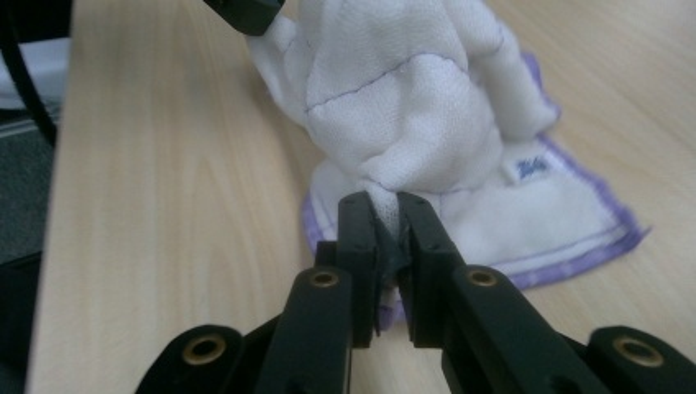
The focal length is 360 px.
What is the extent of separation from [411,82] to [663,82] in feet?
0.604

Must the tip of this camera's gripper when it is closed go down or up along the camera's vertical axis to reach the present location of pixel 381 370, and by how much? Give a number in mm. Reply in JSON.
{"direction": "down", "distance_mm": 51}

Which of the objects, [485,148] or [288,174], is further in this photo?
[288,174]

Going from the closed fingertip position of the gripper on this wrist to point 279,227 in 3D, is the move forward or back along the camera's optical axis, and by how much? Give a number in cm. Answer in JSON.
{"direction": "forward", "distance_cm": 3.5}

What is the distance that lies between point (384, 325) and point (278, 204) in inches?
2.63

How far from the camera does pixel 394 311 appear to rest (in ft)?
0.368

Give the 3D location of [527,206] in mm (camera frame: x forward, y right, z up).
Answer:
(144, 73, -4)

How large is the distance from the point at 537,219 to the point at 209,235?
0.131 meters

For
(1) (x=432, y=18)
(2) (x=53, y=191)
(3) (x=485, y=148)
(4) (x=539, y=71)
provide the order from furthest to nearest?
(4) (x=539, y=71) > (2) (x=53, y=191) > (3) (x=485, y=148) > (1) (x=432, y=18)

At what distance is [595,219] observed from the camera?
149 mm

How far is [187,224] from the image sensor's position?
0.485 feet

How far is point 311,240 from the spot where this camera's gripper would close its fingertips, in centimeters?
3.6

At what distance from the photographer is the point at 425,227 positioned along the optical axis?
0.274 ft

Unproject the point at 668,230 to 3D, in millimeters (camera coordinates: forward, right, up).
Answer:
(149, 135, -14)

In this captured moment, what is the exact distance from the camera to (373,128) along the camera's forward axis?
0.106 metres

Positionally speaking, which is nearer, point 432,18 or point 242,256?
point 432,18

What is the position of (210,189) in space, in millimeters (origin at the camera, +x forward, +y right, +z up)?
(157, -60, 3)

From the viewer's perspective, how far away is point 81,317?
0.416 feet

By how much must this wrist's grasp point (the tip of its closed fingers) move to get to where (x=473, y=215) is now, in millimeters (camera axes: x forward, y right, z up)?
(25, 40, -1)

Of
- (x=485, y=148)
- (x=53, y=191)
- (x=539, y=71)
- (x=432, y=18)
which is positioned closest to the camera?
(x=432, y=18)

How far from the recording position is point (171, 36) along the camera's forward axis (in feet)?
0.715

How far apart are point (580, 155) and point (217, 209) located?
0.561ft

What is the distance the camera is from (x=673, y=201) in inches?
6.20

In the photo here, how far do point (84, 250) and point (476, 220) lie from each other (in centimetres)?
15.5

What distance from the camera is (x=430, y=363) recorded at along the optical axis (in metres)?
0.120

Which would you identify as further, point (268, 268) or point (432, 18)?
point (268, 268)

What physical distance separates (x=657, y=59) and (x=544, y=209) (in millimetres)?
155
